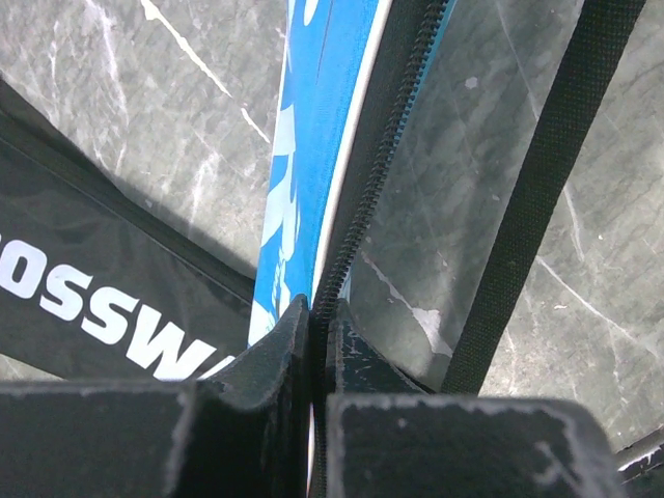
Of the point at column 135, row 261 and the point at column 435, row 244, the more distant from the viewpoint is the point at column 135, row 261.
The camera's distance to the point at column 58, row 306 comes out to 0.352 metres.
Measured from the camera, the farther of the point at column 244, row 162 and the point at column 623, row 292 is the point at column 244, row 162.
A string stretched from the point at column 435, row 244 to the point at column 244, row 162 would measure 0.140 metres.
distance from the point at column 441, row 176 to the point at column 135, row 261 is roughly 0.219 metres
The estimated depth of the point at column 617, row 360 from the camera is 0.253 metres.
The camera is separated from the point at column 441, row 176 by 0.271 metres.
